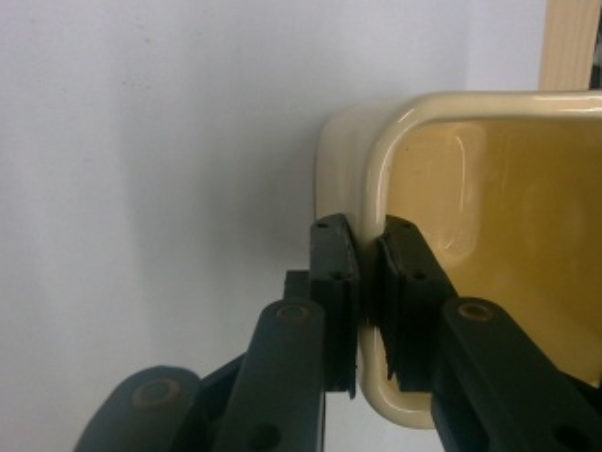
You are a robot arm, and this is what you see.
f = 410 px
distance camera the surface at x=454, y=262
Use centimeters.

Approximately 21.1 cm.

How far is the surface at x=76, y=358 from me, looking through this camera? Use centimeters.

I'd estimate 16.2 cm.

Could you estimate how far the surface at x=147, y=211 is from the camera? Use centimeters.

16.1 cm or so.

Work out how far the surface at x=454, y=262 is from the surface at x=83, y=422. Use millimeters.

Estimated: 183 mm.

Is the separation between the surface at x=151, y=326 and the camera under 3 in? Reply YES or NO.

NO

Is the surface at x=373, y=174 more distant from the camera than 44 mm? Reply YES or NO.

YES

